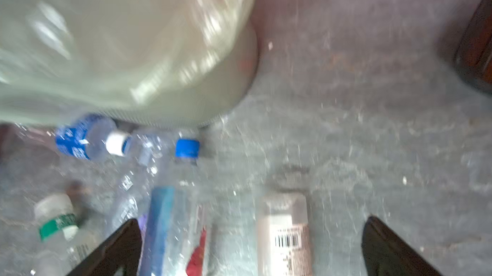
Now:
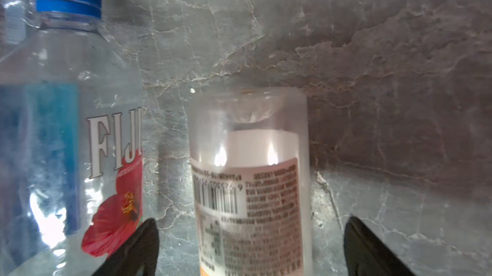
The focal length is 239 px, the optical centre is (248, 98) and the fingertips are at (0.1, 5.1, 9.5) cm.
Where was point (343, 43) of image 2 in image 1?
[306, 173]
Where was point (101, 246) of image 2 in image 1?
[191, 272]
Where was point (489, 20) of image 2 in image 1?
[363, 167]
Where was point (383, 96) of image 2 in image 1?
[325, 199]
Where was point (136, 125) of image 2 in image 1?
[207, 210]
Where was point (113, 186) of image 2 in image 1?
[199, 240]
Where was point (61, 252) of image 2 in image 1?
[177, 272]
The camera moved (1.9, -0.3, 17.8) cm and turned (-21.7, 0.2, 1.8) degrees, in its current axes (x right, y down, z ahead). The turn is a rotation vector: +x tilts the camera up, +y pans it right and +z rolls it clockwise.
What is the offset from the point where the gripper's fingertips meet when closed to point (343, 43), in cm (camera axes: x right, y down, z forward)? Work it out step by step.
Match in image 1: (306, 173)
Lens distortion: small
Corrected for the turn = (306, 173) rotated by (21.7, -0.2, -1.8) degrees = (304, 78)
Parallax in x = 304 - 343 = -39 px
Pixels from centre = 304 - 248 = 56 px
Depth = (focal length * move right - pixels from centre * move ahead) / parallax = (239 * 1.9 - 56 * 17.8) / (-39) = (454.1 - 996.8) / (-39) = -542.7 / (-39) = 13.9 cm
Right of the camera ≈ 5.6 cm
Down from the camera ≈ -3.0 cm
From the fingertips = (right, down, depth) - fingertips = (5.6, -3.0, 13.9) - (0.1, 5.1, 9.5) = (5.5, -8.1, 4.4) cm
Would closing now pinch that exact spot? no
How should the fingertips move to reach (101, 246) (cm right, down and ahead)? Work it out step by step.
Match in image 1: (191, 272)
Lens distortion: small
Corrected for the turn = (191, 272) rotated by (21.7, -0.2, -1.8) degrees = (203, 161)
Parallax in x = 203 - 101 = 102 px
Pixels from centre = 203 - 248 = -45 px
Depth = (focal length * move right - pixels from centre * move ahead) / parallax = (239 * 1.9 - (-45) * 17.8) / 102 = (454.1 - (-801)) / 102 = 1255.1 / 102 = 12.3 cm
Right of the camera ≈ -7.5 cm
Down from the camera ≈ 7.1 cm
From the fingertips = (right, down, depth) - fingertips = (-7.5, 7.1, 12.3) - (0.1, 5.1, 9.5) = (-7.6, 2.0, 2.8) cm
Would closing now pinch that exact spot? no
